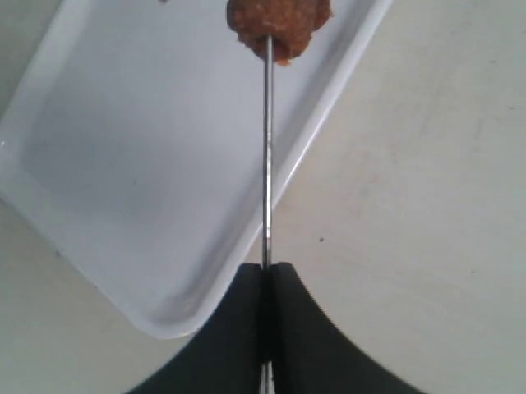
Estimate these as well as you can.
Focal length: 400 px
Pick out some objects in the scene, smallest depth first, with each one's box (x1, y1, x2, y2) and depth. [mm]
1. brown meat piece: [227, 0, 331, 64]; 99 mm
2. white plastic tray: [0, 0, 391, 338]; 230 mm

